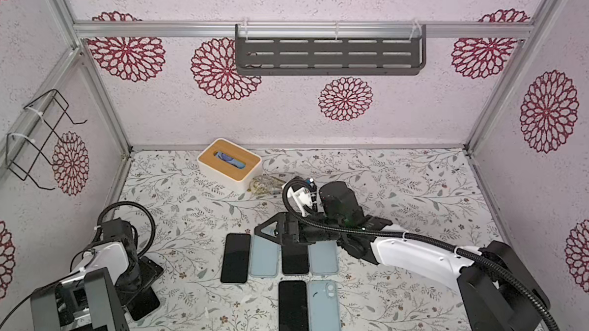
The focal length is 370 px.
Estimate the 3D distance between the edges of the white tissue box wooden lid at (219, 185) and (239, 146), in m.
0.150
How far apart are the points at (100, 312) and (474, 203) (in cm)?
103.2
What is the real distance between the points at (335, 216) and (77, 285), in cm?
44.3
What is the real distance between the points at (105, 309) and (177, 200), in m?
0.649
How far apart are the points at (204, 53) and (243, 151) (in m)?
0.310
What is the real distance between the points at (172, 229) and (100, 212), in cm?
26.4
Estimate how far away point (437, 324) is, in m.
0.868
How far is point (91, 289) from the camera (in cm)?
47.4
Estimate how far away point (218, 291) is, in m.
0.925
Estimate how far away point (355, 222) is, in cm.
70.8
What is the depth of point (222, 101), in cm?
114.1
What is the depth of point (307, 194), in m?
0.797
